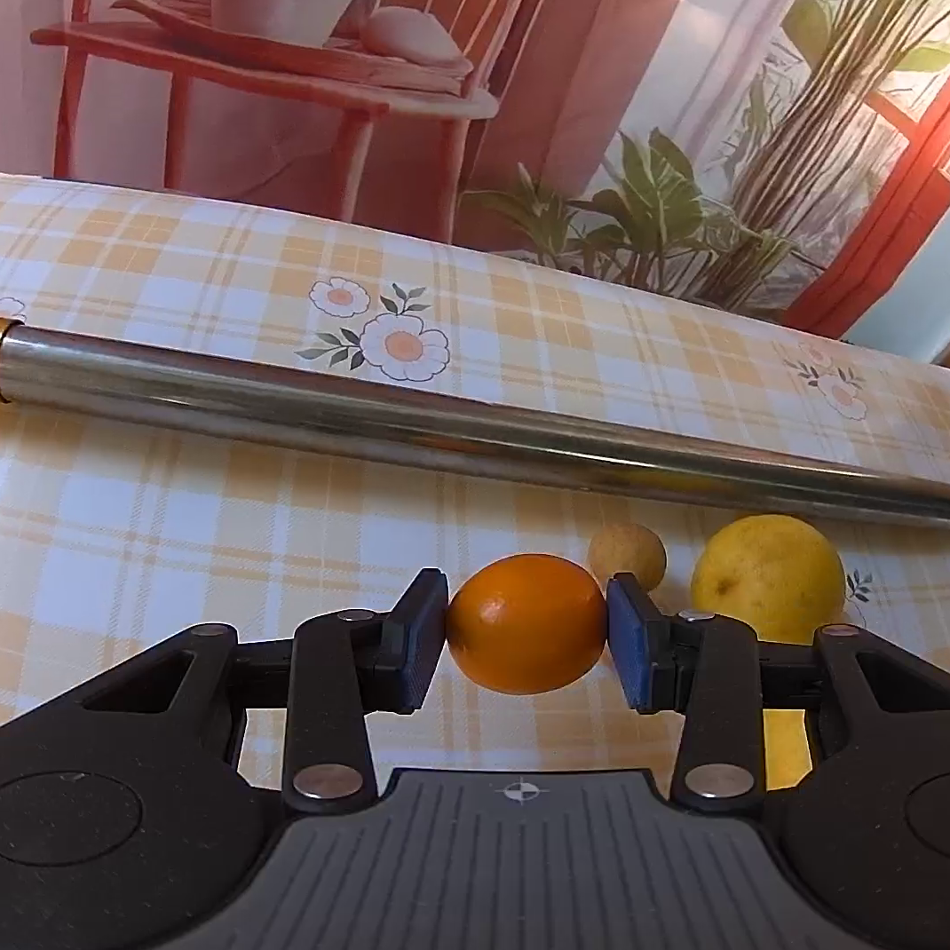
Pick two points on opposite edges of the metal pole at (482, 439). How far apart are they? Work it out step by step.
Physical size ~ 2.7 cm
Opposite edges: (477, 475), (489, 403)
Size in the image = sqrt((489 - 477)**2 + (475 - 403)**2) = 73 px
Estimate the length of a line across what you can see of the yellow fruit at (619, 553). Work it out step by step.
Physical size ~ 2.8 cm
Opposite edges: (588, 549), (666, 561)
Size in the image = sqrt((666 - 588)**2 + (561 - 549)**2) = 79 px
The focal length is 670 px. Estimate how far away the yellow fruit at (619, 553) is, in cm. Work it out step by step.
Distance from the camera = focal length * physical size / size in the image = 670 * 2.8 / 79 = 23.7 cm
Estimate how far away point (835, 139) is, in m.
0.563
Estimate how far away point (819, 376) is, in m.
0.389
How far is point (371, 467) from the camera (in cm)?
23.5
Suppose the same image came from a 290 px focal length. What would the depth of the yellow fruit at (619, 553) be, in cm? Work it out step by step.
Distance from the camera = focal length * physical size / size in the image = 290 * 2.8 / 79 = 10.3 cm
